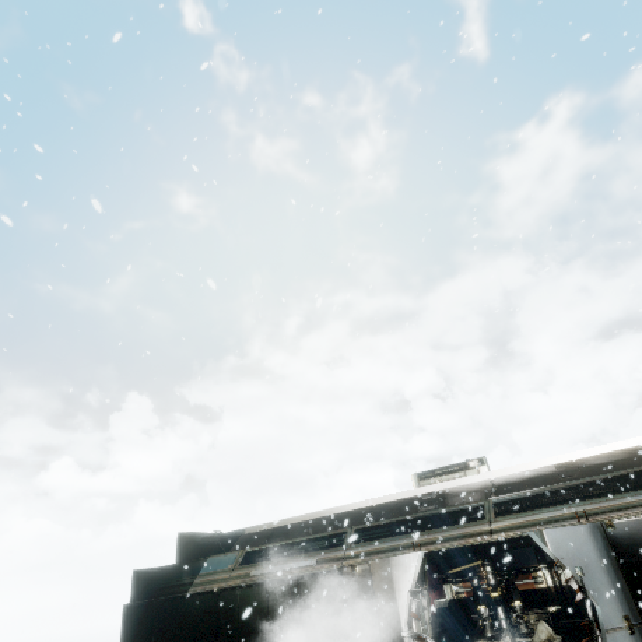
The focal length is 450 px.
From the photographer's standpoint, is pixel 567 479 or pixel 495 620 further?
pixel 495 620

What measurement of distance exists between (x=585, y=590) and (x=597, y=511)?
175 centimetres

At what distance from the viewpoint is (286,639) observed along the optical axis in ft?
33.6

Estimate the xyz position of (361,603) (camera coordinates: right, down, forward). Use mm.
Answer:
(910, 6446, 9973)

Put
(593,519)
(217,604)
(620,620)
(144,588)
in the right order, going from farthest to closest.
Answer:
(144,588) > (217,604) > (593,519) > (620,620)

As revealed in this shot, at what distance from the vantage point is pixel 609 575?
7.82m

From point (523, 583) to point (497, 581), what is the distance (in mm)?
1669

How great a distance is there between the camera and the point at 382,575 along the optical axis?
954 centimetres

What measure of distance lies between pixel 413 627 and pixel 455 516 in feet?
19.2

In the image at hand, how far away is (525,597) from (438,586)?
12.5 ft

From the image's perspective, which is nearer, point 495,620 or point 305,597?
point 305,597

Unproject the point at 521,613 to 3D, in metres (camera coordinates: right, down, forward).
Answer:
(6.22, 9.20, 13.79)

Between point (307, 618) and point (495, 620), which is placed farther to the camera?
point (495, 620)

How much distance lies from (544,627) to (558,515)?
7839mm

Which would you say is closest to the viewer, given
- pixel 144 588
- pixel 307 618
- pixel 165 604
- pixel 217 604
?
pixel 307 618

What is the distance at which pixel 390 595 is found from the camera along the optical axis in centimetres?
926

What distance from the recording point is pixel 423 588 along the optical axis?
9045mm

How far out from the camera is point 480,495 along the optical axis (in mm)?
11560

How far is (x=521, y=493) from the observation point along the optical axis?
10.1 metres

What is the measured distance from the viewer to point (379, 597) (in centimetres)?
945

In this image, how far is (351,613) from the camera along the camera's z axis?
10.0 meters

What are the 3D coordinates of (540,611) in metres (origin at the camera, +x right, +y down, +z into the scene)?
(7.31, 9.80, 14.75)

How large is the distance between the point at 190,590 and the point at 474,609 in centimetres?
1008
